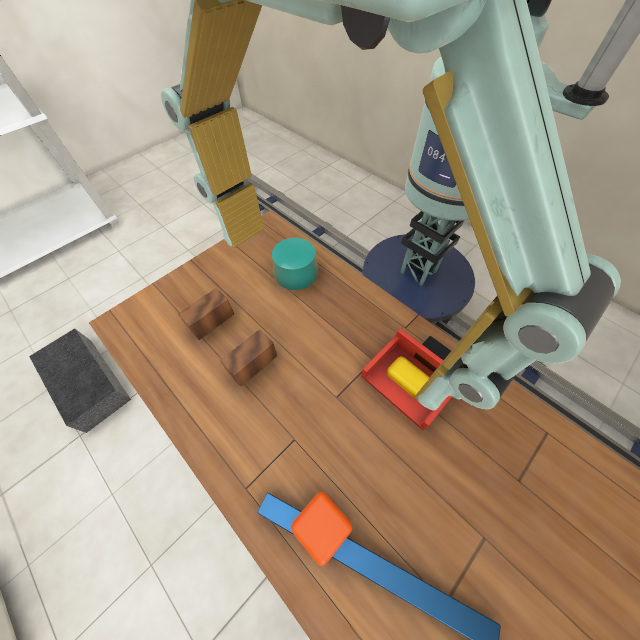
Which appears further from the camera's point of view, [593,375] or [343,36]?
[343,36]

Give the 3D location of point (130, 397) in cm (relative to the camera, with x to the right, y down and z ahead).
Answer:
(-83.8, 34.3, 137.6)

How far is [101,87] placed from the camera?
2.052 m

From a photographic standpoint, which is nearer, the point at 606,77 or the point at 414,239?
the point at 606,77

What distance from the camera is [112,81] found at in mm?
2073

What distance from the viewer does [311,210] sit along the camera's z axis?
2028mm

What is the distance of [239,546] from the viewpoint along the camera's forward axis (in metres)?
1.082

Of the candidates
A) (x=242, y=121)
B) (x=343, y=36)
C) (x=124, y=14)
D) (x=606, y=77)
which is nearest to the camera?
(x=606, y=77)

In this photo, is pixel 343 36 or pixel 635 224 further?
pixel 343 36

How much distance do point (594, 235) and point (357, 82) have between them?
1545 mm

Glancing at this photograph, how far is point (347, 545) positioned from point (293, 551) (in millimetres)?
85

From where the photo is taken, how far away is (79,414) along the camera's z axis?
1218 millimetres

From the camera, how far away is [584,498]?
1.658ft

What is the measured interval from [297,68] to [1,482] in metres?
2.748

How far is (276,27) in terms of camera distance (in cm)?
205.2

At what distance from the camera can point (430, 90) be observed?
0.245 feet

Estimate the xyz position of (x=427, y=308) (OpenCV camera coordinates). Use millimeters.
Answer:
(445, -48, 1287)

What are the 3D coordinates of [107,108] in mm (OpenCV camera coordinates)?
(-1460, -1453, 2138)

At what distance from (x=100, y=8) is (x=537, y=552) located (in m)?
3.055

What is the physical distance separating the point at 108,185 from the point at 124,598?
2380 mm

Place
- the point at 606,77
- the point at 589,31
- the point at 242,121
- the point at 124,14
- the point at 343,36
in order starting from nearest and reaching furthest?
the point at 606,77 < the point at 589,31 < the point at 343,36 < the point at 124,14 < the point at 242,121

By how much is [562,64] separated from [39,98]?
9.010 ft

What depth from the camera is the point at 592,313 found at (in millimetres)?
90
